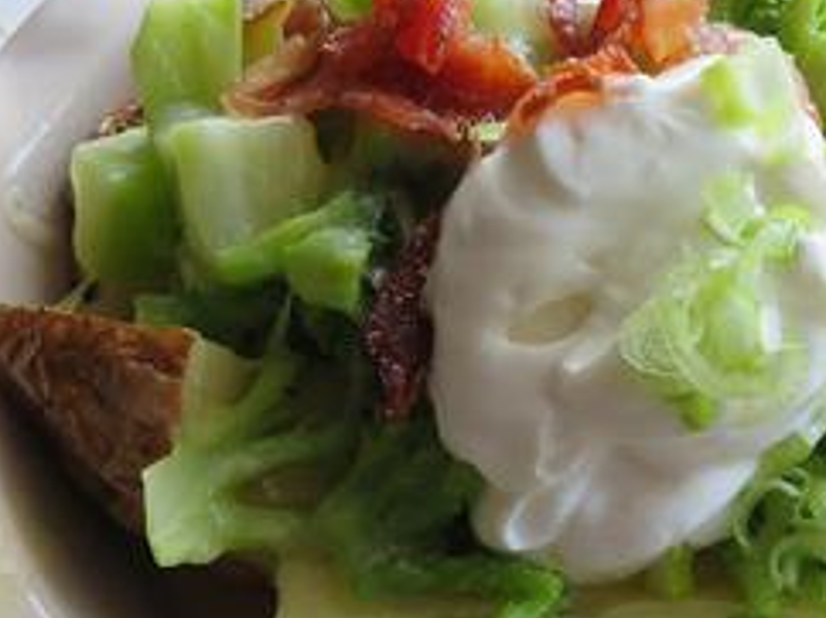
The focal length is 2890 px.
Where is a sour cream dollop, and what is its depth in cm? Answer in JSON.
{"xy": [612, 295], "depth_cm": 36.5}
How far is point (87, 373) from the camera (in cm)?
39.7
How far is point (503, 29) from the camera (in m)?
0.400
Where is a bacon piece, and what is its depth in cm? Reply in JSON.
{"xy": [404, 326], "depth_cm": 37.9}
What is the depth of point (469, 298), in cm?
37.1
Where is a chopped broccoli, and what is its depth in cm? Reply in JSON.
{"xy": [353, 510], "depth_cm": 38.3}
